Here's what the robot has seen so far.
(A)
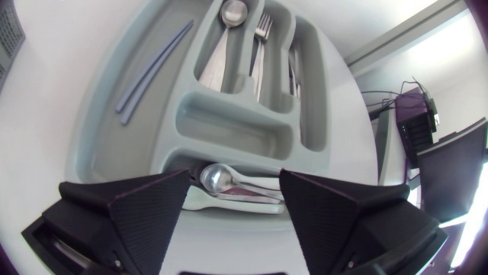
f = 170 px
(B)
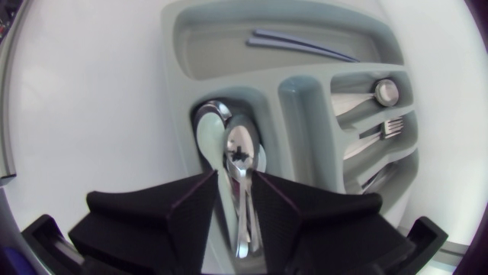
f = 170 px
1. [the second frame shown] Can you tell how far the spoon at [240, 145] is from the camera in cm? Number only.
12.2
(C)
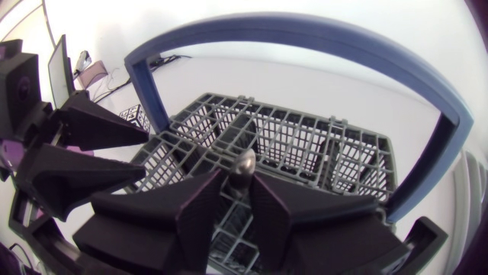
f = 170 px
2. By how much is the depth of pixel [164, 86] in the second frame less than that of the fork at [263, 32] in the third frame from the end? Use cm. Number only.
12.3
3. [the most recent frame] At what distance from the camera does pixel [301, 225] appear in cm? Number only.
3.8
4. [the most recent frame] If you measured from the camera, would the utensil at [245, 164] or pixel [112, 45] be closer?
utensil at [245, 164]
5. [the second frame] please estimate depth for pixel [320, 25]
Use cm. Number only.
18.2
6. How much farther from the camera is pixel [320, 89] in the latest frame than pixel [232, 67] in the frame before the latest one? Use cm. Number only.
23.3
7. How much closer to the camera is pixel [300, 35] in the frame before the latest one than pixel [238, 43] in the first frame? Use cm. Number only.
5.9
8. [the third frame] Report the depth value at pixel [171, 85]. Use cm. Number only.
53.7
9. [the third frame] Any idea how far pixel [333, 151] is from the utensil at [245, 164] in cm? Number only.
7.9
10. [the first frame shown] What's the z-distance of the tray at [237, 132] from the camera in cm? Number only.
19.2
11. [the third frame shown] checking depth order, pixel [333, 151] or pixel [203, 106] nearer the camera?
pixel [333, 151]
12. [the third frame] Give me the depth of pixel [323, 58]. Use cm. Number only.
44.3
